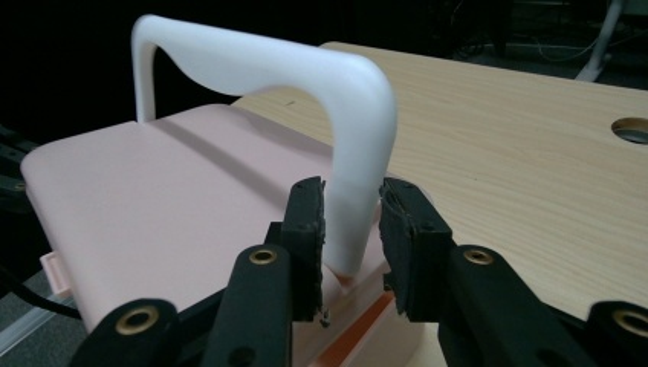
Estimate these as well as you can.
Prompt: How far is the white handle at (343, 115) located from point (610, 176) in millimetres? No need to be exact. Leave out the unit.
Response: 376

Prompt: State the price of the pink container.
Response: Can't tell from the photo.

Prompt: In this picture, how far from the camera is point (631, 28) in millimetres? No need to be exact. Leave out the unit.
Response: 1431

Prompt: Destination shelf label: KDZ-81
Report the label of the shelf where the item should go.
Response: The item should go to the shelf labelled KDZ-81.

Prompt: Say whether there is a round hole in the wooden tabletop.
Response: Yes, there is.

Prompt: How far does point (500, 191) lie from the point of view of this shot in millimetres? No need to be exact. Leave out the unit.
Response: 348

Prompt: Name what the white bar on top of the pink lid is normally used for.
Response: Lifting and carrying the container.

